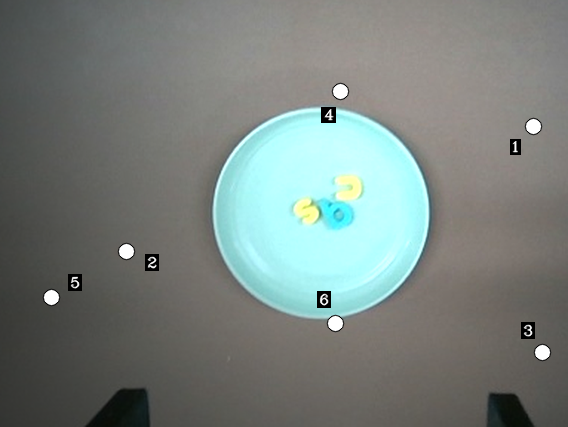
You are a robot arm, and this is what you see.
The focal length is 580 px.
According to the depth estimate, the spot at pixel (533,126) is 51 centimeters from the camera.
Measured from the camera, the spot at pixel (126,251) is 59 centimeters away.
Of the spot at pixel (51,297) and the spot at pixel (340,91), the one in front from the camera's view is the spot at pixel (340,91).
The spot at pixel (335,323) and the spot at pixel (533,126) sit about 27 centimeters from each other.
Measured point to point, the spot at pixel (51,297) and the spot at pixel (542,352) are 50 centimeters apart.
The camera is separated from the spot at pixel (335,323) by 58 centimeters.
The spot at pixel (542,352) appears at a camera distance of 56 centimeters.
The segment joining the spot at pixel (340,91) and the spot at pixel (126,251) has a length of 26 centimeters.
